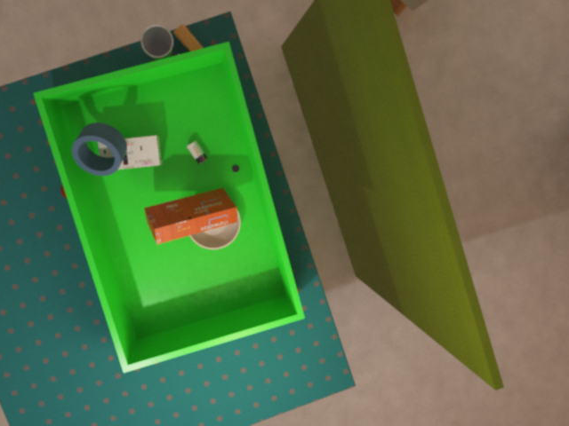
**how far is it the box at pixel (137, 152) to the battery at pixel (196, 152)
[A] 7 centimetres
[B] 14 centimetres**
B

**how far is it the cup at pixel (157, 42) to pixel (185, 157)
[A] 6 centimetres
[B] 27 centimetres
[C] 56 centimetres
[D] 13 centimetres**
B

**how far is it pixel (553, 283) to pixel (137, 329)
[A] 191 centimetres
[B] 52 centimetres
[C] 366 centimetres
[D] 100 centimetres**
A

**how far is it pixel (54, 131) to pixel (242, 238)
[A] 13 centimetres
[B] 48 centimetres
[C] 20 centimetres
[D] 31 centimetres**
B

**how far is it pixel (404, 180) to pixel (485, 19)
[A] 66 centimetres
[B] 132 centimetres**
B

**Which is farther away in this picture, the cup at pixel (157, 42) or pixel (485, 19)?
[A] the cup at pixel (157, 42)
[B] pixel (485, 19)**
B

